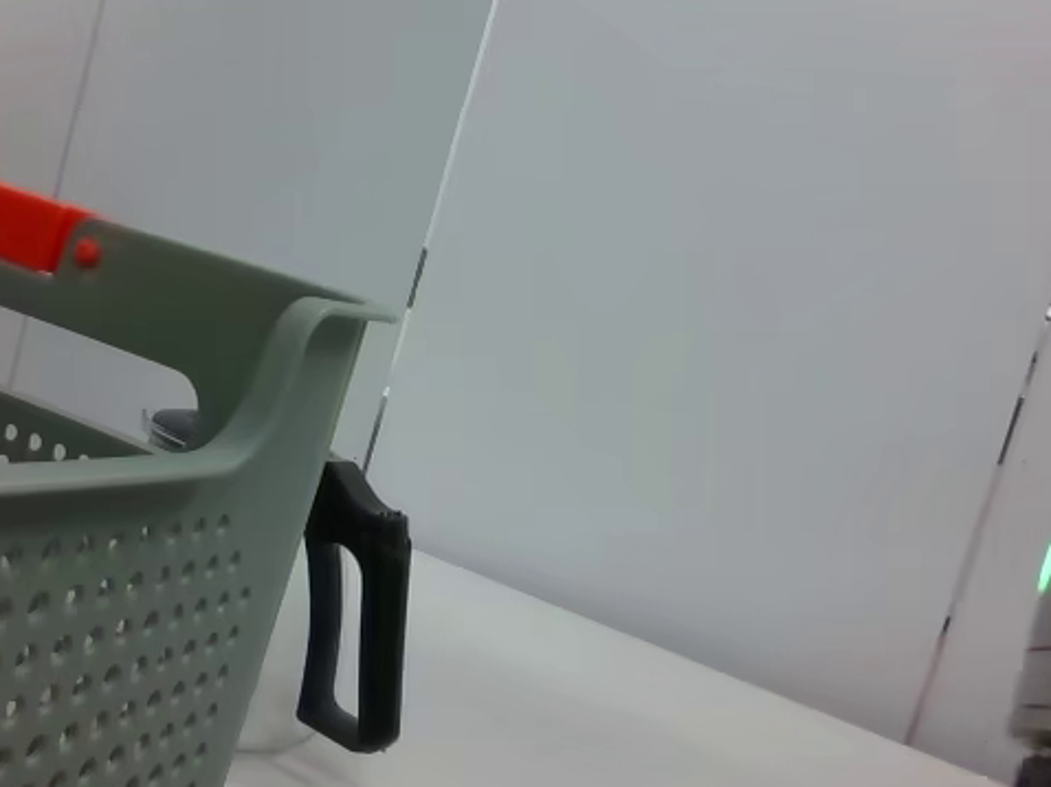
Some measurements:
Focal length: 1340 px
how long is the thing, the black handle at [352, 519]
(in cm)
I'd guess 10.5 centimeters.
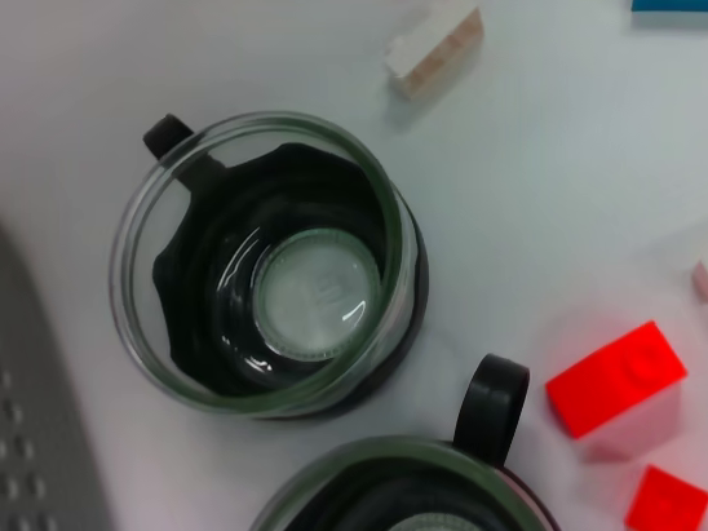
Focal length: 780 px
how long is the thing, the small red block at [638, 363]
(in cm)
I'd guess 3.2 centimeters.
